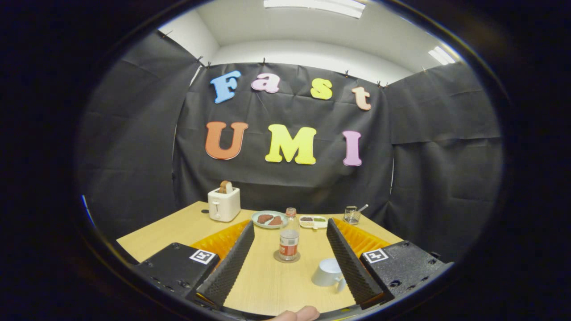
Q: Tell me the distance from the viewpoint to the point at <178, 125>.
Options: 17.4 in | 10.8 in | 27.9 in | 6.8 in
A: 27.9 in
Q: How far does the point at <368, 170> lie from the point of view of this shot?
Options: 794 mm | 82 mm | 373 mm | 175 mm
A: 794 mm
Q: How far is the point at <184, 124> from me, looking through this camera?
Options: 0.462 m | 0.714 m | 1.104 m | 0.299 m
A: 0.714 m
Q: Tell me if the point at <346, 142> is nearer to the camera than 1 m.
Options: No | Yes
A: Yes
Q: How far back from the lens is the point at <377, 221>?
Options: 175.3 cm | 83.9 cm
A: 83.9 cm
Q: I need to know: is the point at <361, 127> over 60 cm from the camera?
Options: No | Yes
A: Yes
